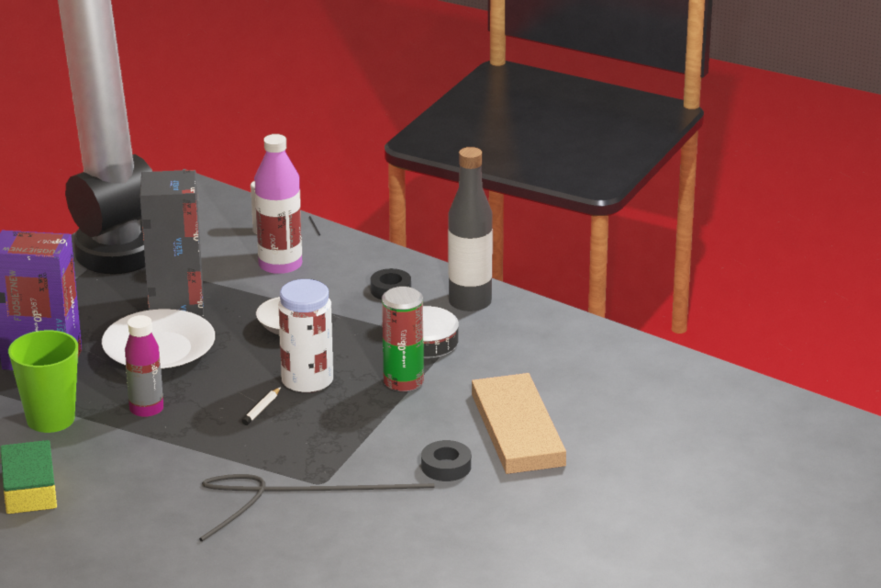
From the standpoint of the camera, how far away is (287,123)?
5165 millimetres

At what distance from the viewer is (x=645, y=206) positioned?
190.62 inches

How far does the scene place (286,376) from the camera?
10.272 ft

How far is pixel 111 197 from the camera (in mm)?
3351

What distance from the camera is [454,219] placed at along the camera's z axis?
128.00 inches

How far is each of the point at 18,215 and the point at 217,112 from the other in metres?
0.584

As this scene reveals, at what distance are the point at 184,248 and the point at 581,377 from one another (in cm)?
56.4

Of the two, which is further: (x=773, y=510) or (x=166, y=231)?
(x=166, y=231)

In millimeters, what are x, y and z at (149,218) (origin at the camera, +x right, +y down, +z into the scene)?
(-390, -101, 3213)

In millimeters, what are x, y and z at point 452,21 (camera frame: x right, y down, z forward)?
(29, -637, 5616)

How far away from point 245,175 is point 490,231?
5.793 feet

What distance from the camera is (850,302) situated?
14.813 feet

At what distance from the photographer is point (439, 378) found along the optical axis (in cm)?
316.7

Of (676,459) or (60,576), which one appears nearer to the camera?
(60,576)

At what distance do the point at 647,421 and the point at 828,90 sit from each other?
7.783 ft

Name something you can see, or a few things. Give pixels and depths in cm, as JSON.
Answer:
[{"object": "jar", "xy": [306, 335], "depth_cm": 308.6}]

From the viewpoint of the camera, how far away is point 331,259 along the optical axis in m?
3.438

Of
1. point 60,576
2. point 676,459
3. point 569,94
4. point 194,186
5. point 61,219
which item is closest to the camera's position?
point 60,576
